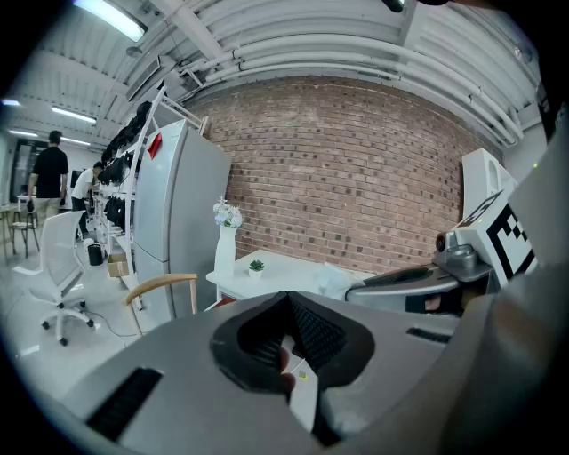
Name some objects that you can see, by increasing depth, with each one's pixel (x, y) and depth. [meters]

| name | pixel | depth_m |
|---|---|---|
| clear plastic bag | [333, 282] | 0.123 |
| white flower vase | [225, 257] | 0.554 |
| small green potted plant | [256, 267] | 0.608 |
| white refrigerator | [175, 230] | 0.700 |

